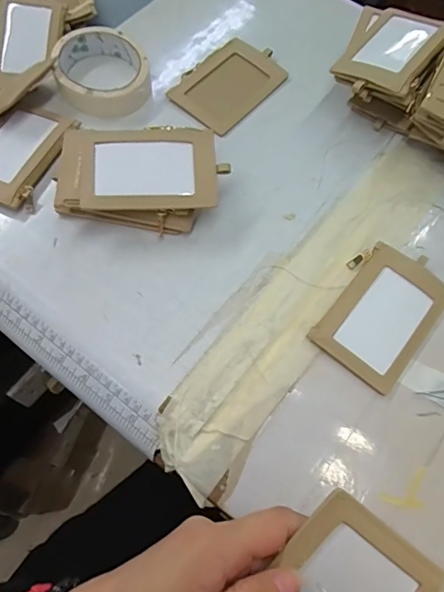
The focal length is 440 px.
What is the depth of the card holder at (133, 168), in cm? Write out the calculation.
Edge pixels: (59, 171), (230, 172)
Real span ≈ 14.2 cm
Span in pixels = √((230 − 59)² + (172 − 171)²) = 171 px
Depth = focal length × real span / span in pixels = 440 × 14.2 / 171 = 36.5 cm
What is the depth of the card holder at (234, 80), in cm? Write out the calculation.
Edge pixels: (193, 117), (270, 49)
Real span ≈ 10.4 cm
Span in pixels = √((270 − 193)² + (117 − 49)²) = 103 px
Depth = focal length × real span / span in pixels = 440 × 10.4 / 103 = 44.4 cm
